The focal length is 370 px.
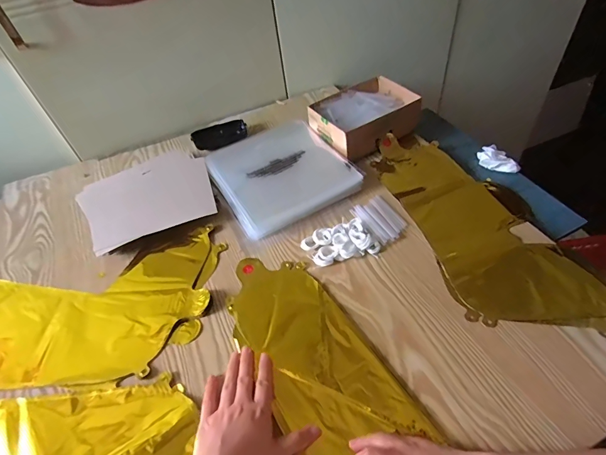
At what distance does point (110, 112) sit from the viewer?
74.3 cm

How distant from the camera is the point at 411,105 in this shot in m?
0.713

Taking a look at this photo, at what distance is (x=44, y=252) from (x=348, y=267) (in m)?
0.501

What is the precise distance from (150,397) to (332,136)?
500 millimetres

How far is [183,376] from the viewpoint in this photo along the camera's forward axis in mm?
459

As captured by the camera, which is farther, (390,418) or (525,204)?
(525,204)

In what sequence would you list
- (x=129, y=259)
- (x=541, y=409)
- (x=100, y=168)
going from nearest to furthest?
1. (x=541, y=409)
2. (x=129, y=259)
3. (x=100, y=168)

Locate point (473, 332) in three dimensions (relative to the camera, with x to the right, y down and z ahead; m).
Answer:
(0.216, 0.132, 0.454)

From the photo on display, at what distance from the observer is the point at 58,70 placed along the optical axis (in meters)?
0.657

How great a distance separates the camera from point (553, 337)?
0.439 m

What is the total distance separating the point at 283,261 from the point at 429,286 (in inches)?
8.46

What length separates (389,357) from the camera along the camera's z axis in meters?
0.445

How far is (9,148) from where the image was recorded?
0.909 meters

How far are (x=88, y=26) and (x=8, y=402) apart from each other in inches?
23.13

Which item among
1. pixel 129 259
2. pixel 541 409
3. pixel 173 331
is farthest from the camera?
pixel 129 259

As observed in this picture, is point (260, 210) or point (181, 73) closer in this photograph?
point (260, 210)

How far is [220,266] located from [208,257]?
0.094 feet

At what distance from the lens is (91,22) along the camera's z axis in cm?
65.0

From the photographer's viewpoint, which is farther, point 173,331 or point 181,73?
point 181,73

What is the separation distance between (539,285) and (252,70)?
0.695 meters

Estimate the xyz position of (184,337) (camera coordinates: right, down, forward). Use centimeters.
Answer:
(-15.6, 14.5, 49.3)

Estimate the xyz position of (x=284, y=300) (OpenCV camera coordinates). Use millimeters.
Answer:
(-26, 102, 511)

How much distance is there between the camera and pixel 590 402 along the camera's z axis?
0.388m
